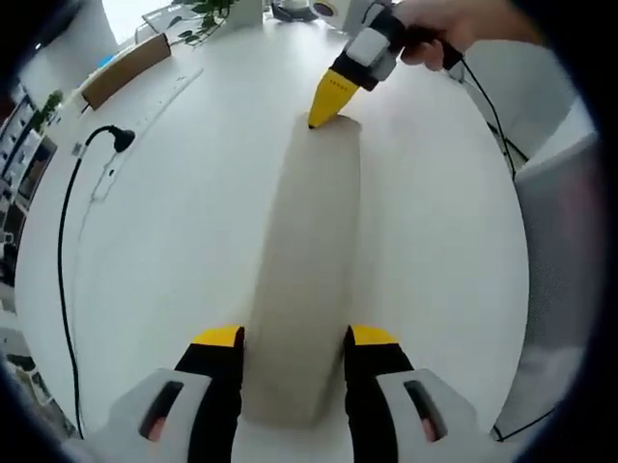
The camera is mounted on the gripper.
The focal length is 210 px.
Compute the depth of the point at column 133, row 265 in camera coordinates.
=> 5.5 inches
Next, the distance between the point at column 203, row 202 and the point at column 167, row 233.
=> 1.7 inches
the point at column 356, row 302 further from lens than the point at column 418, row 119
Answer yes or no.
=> No
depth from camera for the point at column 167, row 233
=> 5.9 inches
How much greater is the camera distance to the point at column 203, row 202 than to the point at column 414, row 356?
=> 1.5 inches
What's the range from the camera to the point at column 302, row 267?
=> 4.4 inches
